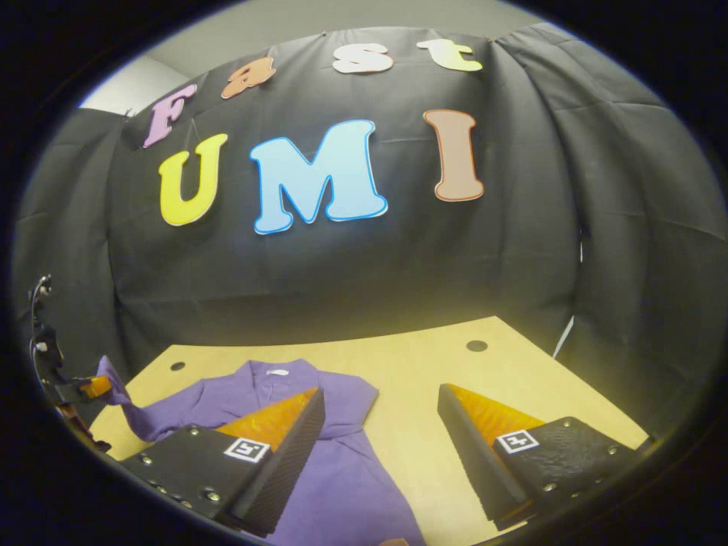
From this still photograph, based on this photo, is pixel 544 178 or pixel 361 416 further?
pixel 544 178

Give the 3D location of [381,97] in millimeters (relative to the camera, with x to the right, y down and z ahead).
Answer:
(41, -544, 496)

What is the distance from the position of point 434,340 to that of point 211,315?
2.124ft

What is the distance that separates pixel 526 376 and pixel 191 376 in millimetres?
779

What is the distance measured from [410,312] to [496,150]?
1.887 ft

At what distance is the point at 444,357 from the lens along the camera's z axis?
0.491 m

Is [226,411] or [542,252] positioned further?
[542,252]

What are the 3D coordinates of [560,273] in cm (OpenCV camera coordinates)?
(60.4, -0.4, 57.0)

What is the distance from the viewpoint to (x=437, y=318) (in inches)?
25.16

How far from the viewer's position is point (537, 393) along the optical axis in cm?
30.9

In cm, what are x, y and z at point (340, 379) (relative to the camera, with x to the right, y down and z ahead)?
(-5.0, 24.0, 44.2)

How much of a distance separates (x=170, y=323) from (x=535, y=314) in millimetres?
1231

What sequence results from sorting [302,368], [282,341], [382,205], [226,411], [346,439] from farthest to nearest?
1. [282,341]
2. [382,205]
3. [302,368]
4. [226,411]
5. [346,439]

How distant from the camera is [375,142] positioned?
52.3 centimetres

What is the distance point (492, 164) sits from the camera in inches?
21.18

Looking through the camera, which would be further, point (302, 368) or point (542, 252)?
point (542, 252)

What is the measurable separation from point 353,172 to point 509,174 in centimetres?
43.0

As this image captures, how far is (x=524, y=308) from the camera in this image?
612 millimetres

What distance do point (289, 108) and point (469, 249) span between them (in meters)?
0.675

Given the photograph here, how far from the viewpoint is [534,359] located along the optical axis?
403 mm

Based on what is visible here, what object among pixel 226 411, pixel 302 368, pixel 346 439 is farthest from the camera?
pixel 302 368

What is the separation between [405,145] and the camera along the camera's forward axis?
0.525 meters

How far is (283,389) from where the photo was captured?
42.2 cm
